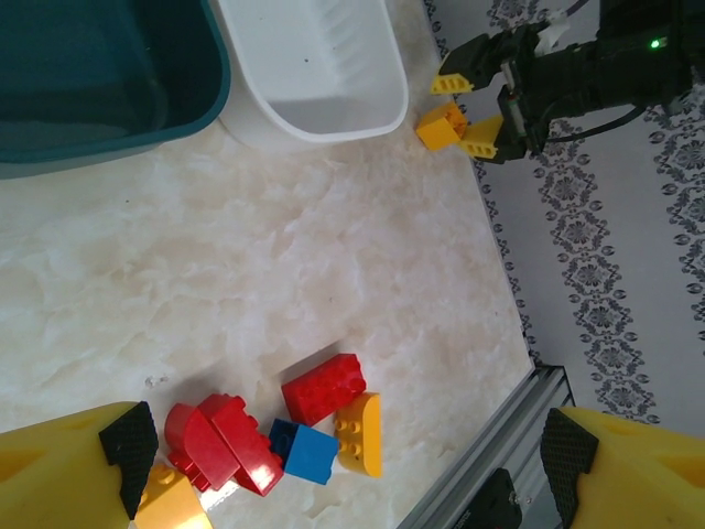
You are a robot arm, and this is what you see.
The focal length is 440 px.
1. gripper too close to the red brick at column 323, row 388. which way should it move sideways, left or right? Return JSON.
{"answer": "right"}
2. Which direction in the image should the blue brick at column 304, row 452 move to be in line with the gripper? Say right or left. Return JSON.
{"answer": "right"}
3. what move in the camera's directions, left/right, up/down and forward/back, gets the yellow brick at column 360, row 433 to where the red brick at column 323, row 388 is? Measure in millimeters. Use signs: + is right and up and forward. Return JSON.
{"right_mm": -28, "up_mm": 36, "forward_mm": -5}
4. Would the gripper's fingertips be short of the blue brick at column 304, row 452 after a 300 millimeters push forward? Return JSON.
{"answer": false}
